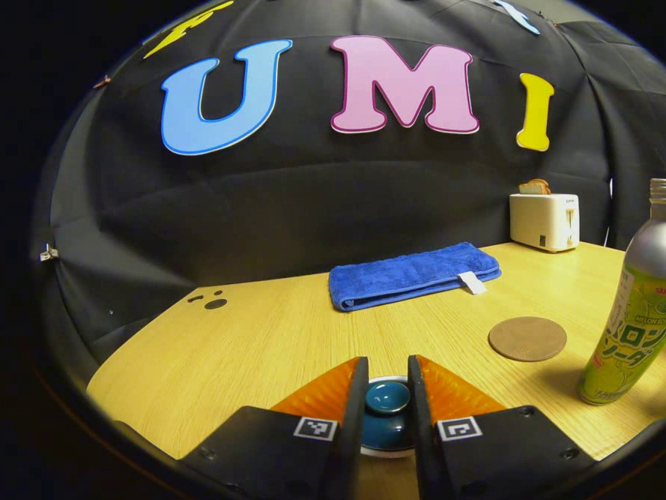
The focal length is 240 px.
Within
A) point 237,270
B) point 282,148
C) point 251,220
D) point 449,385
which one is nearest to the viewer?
point 449,385

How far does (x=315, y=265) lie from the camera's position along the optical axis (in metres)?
0.593

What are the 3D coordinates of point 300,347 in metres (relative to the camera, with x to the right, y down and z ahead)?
(-0.048, 0.144, 0.290)

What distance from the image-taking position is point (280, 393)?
198mm

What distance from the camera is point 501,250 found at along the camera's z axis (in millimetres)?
533

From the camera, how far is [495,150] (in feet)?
1.539

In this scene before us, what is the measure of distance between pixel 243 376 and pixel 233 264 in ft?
1.276

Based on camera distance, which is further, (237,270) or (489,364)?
(237,270)

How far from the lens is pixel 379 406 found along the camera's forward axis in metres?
0.092

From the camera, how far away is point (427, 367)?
11.3cm

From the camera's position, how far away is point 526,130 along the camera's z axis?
16.33 inches

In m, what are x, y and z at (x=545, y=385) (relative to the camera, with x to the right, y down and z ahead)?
(0.163, 0.133, 0.104)

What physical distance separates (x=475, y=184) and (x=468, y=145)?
0.122 metres

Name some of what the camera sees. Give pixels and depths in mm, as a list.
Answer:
- coaster [527, 339]: 169 mm

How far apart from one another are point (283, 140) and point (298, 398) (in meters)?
0.503

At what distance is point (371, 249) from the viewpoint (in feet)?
1.905

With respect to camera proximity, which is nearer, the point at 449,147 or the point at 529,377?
the point at 529,377

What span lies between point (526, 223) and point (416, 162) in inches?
14.46
